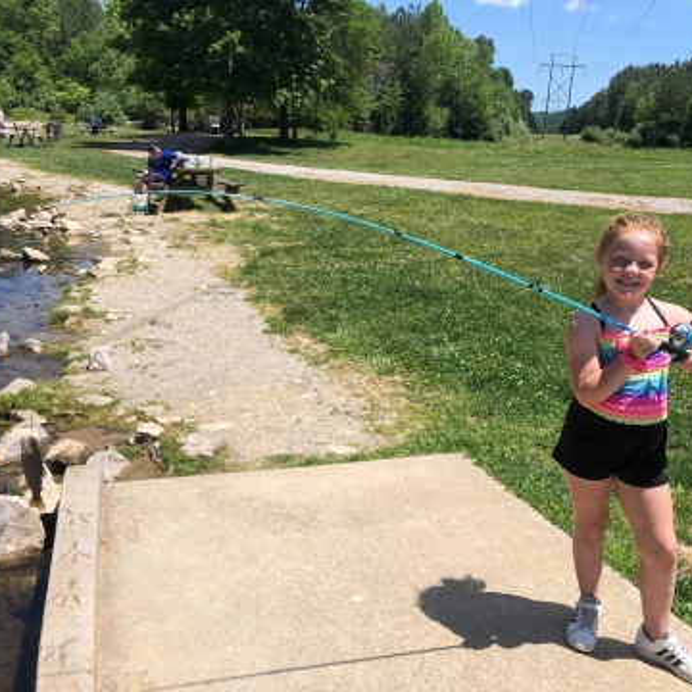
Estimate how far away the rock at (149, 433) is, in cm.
639.5
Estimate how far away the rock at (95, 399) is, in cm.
718.4
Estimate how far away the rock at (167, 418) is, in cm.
669.9
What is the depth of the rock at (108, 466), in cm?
589.5
